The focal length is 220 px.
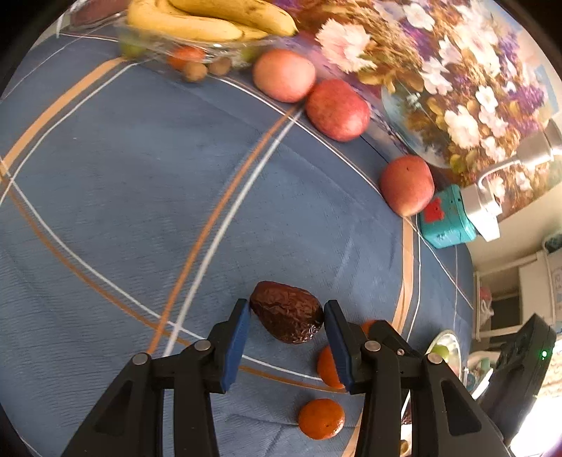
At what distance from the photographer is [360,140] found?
26.6cm

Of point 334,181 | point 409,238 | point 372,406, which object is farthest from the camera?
point 409,238

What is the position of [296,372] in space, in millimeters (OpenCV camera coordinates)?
(9, 92, 140)

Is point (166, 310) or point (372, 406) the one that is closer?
point (372, 406)

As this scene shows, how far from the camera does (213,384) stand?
0.200 ft

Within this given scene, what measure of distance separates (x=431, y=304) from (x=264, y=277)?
0.815ft

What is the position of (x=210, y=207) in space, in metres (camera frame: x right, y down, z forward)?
(-0.050, -0.026, 0.139)

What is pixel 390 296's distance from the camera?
0.665 ft

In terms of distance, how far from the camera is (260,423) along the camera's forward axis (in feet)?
0.378

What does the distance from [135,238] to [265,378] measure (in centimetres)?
12.5

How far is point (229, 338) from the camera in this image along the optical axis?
81 millimetres

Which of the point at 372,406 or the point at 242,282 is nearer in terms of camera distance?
the point at 372,406

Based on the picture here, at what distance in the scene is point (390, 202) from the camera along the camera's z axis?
0.239 meters

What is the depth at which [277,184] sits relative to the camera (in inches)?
6.67

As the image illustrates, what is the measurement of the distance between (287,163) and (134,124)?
138mm

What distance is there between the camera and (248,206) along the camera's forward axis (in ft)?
0.503

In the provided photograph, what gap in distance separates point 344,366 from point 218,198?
128 millimetres

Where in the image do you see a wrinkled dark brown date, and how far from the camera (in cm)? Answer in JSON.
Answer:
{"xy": [286, 312], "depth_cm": 11.4}
